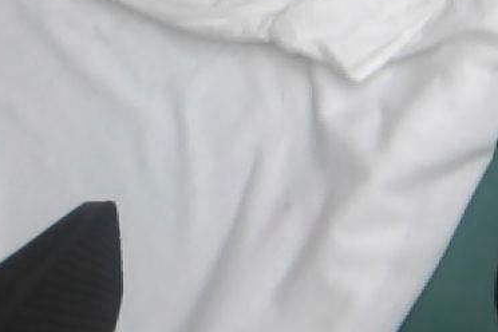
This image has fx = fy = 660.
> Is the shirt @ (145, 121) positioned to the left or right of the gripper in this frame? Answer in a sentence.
Compared with the jaws, the shirt @ (145, 121) is off to the left.
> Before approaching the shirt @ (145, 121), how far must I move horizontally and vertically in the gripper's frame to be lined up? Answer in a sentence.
The alignment correction needed for the shirt @ (145, 121) in the gripper's frame is 10.6 cm left and 10.6 cm down.
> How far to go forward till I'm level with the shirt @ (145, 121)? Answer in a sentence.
In the pointing direction, the distance still to close between the jaws and the shirt @ (145, 121) is 29.1 cm.
